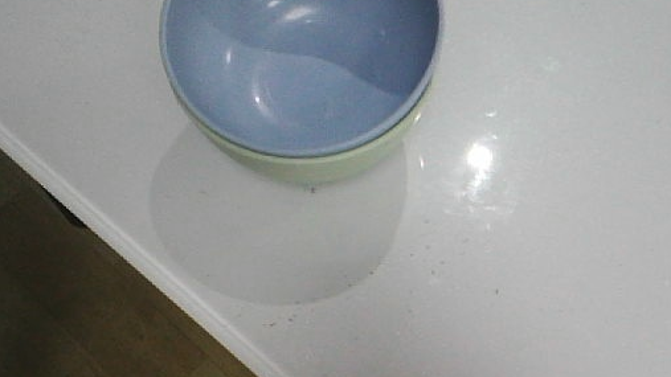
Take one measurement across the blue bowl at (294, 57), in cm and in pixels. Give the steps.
Actual size ≈ 12.9 cm
Opposite edges: (163, 58), (434, 58)
Size in the image = 434 - 163 = 271 px
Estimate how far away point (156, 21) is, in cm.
40.5
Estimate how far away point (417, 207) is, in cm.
35.7
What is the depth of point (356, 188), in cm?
36.1
